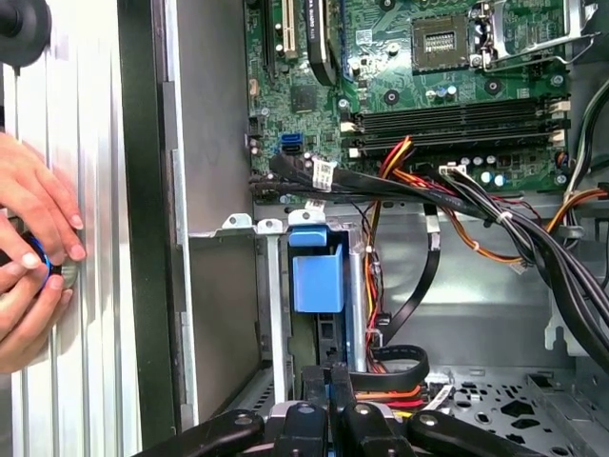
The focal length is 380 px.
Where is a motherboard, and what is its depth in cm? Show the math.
Position in the image: (349, 76)
Edges: (248, 96), (567, 96)
Apparent size = 567 - 248 = 319 px
Actual size ~ 24.3 cm
Distance = focal length * actual size / apparent size = 380 * 24.3 / 319 = 28.9 cm
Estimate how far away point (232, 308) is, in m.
0.279
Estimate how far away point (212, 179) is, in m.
0.253
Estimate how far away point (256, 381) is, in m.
0.299
